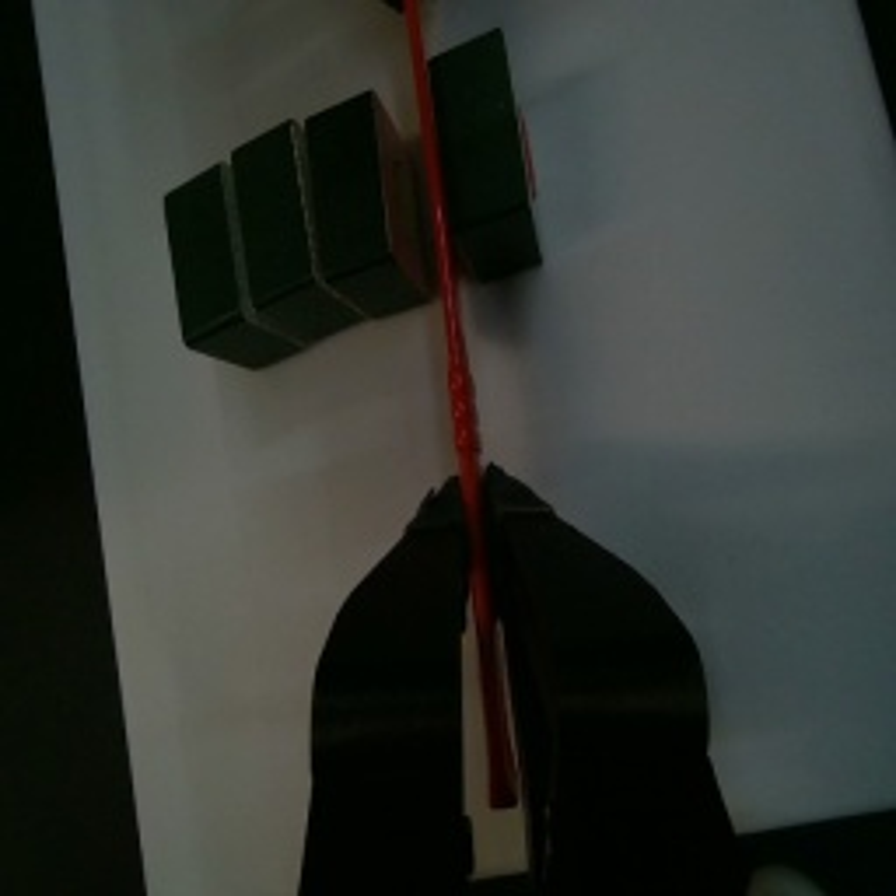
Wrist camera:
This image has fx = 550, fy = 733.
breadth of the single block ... 21 mm
